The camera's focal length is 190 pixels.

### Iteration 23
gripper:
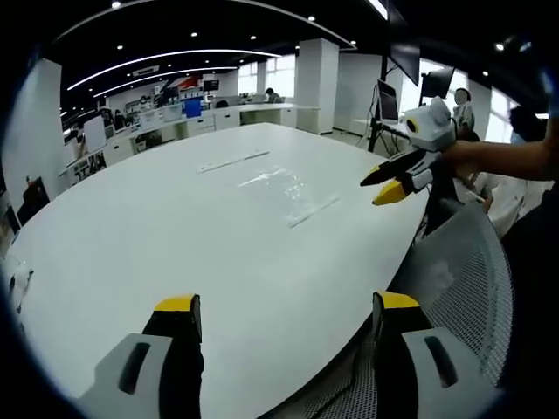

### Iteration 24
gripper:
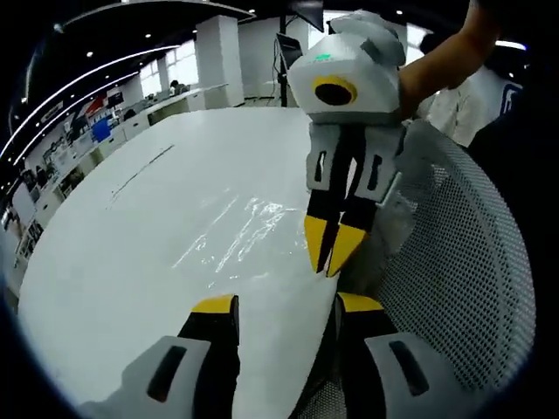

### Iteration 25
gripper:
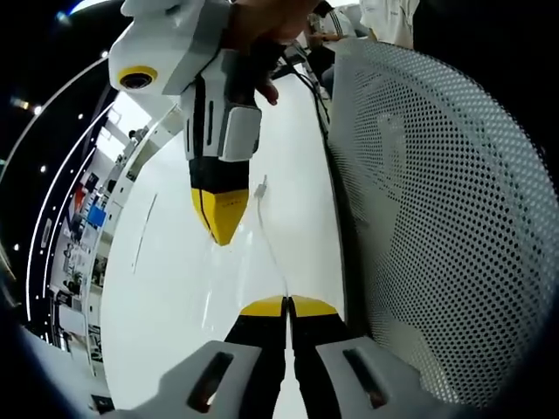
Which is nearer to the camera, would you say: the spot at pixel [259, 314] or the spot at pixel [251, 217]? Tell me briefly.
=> Going with the spot at pixel [259, 314].
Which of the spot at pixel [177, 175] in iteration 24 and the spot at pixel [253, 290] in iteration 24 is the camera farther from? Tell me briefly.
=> My answer is the spot at pixel [177, 175] in iteration 24.
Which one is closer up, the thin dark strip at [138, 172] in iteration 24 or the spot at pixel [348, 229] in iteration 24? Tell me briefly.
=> Should be the spot at pixel [348, 229] in iteration 24.
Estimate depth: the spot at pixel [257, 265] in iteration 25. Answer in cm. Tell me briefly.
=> Estimated at 23.1 cm.
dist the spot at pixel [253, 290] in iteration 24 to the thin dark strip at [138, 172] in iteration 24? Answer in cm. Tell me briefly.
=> Roughly 52.1 cm.
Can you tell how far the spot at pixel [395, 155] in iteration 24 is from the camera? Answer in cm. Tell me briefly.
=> 11.4 cm.
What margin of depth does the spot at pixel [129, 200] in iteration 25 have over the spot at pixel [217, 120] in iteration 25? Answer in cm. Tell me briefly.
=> About 73.6 cm further away.
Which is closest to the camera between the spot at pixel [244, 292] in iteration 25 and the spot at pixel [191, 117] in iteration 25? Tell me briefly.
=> That would be the spot at pixel [191, 117] in iteration 25.
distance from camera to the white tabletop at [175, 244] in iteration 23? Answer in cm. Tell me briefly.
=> That's 29.7 cm.
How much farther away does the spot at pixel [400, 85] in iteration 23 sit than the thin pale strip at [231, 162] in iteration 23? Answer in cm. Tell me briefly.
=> Looks like 240.3 cm.
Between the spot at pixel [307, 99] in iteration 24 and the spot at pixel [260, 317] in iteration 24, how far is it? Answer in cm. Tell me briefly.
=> Estimated: 20.3 cm.
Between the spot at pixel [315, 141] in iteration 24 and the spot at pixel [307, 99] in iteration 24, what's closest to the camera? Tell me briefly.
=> Looks like the spot at pixel [307, 99] in iteration 24.
